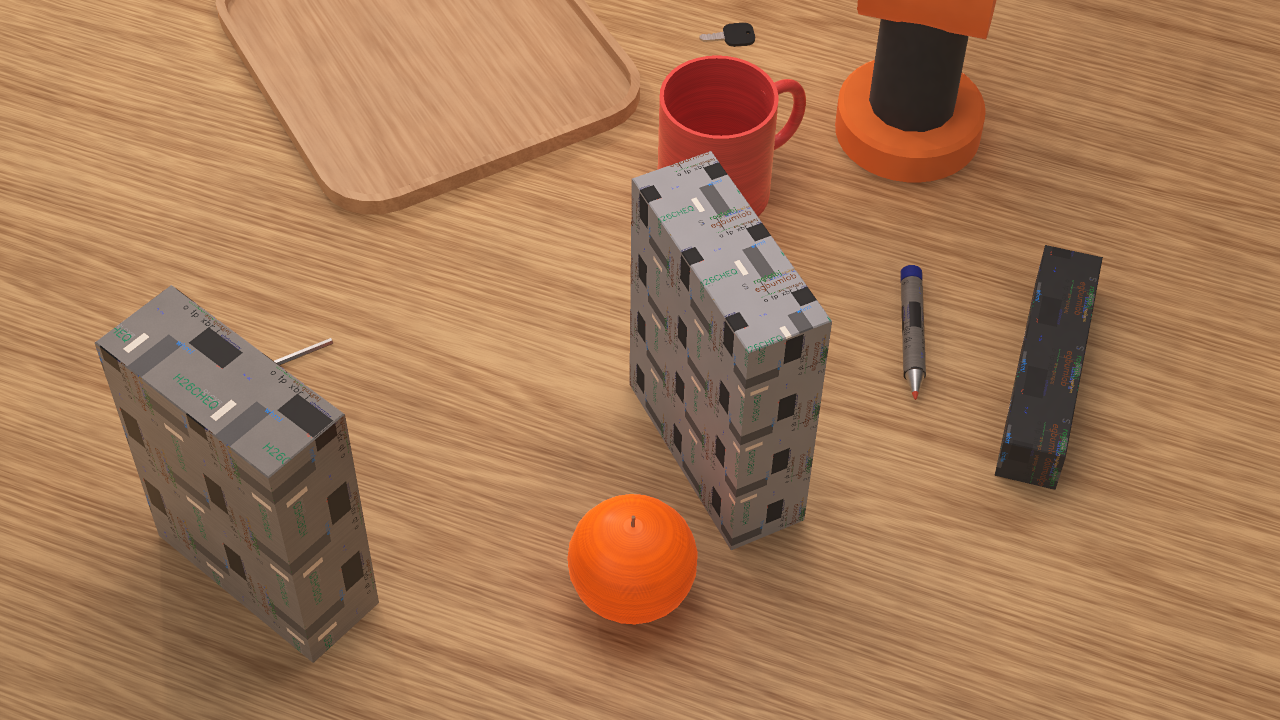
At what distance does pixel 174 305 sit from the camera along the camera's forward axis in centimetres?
115.5

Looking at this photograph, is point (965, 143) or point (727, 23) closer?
point (965, 143)

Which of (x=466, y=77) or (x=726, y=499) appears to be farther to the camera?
(x=466, y=77)

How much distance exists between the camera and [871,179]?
1.513 meters

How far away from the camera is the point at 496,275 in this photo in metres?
1.447

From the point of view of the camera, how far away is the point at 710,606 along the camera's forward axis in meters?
1.271

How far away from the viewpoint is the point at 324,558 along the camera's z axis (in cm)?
117.9

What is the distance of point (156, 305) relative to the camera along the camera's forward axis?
3.788ft

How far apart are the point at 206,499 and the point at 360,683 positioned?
15.8 cm

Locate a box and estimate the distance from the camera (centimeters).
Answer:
[243, 470], 109.9 centimeters

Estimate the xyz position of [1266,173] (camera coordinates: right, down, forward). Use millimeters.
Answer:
(493, -147, 1522)

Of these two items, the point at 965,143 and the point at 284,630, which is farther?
the point at 965,143

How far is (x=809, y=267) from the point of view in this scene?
145.5 cm

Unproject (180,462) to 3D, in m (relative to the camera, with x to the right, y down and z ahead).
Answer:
(-0.278, 0.062, 1.168)

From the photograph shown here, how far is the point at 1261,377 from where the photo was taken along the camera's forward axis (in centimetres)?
139.5

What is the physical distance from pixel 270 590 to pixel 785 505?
34.0 centimetres

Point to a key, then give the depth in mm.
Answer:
(733, 35), 1610 mm

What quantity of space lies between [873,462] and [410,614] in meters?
0.336

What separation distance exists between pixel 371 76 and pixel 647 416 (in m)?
0.408
